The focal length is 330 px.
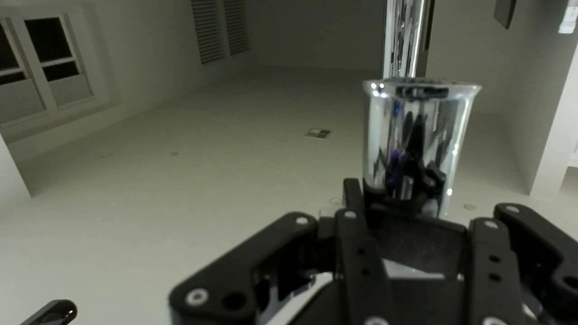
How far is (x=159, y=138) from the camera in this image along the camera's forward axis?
4.364 m

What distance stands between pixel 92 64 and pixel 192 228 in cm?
333.9

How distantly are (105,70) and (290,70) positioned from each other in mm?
3765

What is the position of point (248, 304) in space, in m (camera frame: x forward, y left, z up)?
(0.086, 0.011, -0.037)

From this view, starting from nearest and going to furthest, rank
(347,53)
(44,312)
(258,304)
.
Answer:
(258,304) < (44,312) < (347,53)

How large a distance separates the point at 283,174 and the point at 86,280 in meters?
1.886

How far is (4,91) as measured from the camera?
381.5cm

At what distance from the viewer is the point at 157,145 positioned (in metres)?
4.155

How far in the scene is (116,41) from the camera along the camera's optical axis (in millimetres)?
4822

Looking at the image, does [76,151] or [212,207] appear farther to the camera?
[76,151]

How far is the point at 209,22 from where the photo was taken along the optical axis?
6.569 m

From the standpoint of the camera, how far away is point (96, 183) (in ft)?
11.039

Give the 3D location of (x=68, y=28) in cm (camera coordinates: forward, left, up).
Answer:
(422.5, 283.8, 171.8)

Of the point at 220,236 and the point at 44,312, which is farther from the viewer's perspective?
the point at 220,236

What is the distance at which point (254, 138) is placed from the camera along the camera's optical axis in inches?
166.99

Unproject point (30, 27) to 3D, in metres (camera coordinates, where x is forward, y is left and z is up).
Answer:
(3.934, 3.086, 1.611)

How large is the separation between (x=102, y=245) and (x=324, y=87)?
457.0cm

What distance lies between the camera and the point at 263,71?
7.469 metres

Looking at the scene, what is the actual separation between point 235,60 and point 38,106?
4156 millimetres

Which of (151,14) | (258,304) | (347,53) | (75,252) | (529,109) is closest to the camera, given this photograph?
(258,304)

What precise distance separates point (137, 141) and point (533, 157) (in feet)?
14.274

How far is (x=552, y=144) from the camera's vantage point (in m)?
2.630

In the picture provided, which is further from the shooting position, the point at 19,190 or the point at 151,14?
the point at 151,14
